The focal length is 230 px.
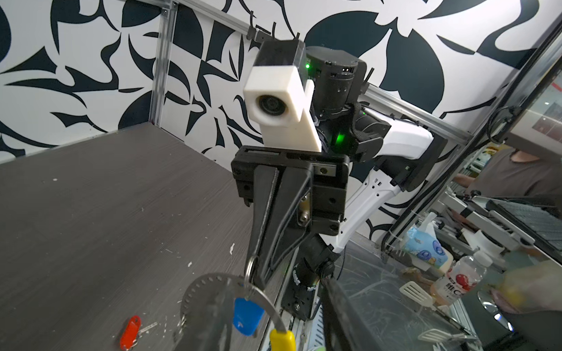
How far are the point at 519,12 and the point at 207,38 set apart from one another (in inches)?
33.60

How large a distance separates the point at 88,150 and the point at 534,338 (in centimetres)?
185.6

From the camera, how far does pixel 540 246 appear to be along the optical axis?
444 millimetres

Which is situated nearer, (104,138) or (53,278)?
(53,278)

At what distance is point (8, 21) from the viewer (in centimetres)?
44.8

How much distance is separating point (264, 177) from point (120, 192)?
590 millimetres

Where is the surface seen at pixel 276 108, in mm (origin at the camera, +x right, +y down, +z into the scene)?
(-3, -40, 143)

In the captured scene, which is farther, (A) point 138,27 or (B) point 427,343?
(A) point 138,27

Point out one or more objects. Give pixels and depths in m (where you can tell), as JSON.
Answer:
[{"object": "blue-headed key", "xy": [247, 316]}, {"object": "keyring", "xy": [203, 282]}, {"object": "yellow sleeve", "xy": [282, 345]}, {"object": "red-headed key", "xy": [130, 332], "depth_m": 0.383}]

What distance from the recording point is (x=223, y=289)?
86mm

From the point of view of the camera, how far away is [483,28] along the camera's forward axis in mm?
555

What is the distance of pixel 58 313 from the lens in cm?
37.3

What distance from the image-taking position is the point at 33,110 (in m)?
0.557

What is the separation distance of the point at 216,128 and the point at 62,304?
25.37 inches

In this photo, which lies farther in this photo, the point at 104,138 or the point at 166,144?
the point at 166,144

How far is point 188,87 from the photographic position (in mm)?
861

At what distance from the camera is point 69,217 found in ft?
1.619

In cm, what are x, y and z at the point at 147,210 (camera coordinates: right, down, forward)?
(-34.6, 8.4, 58.8)
